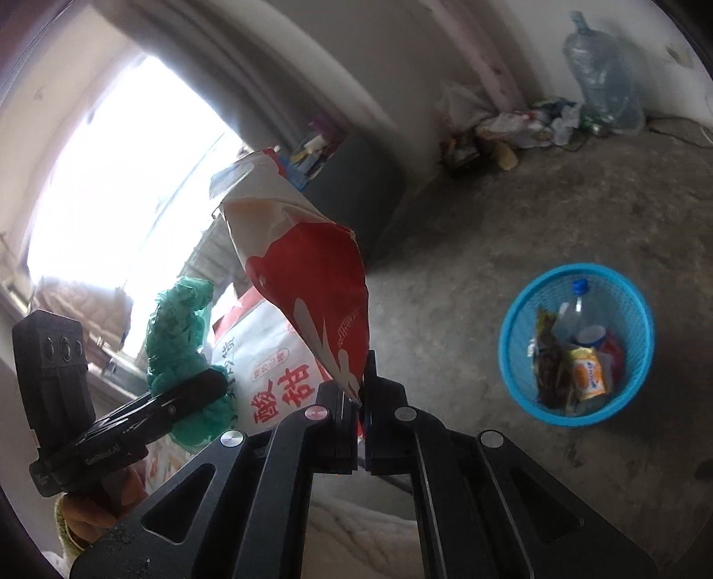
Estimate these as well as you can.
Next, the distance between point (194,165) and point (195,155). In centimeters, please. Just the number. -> 11.6
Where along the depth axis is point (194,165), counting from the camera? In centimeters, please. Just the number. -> 176.2
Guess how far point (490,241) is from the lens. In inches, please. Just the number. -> 30.1
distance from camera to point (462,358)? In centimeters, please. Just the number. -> 63.1
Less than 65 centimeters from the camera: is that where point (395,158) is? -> No.
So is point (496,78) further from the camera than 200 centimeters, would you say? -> No.
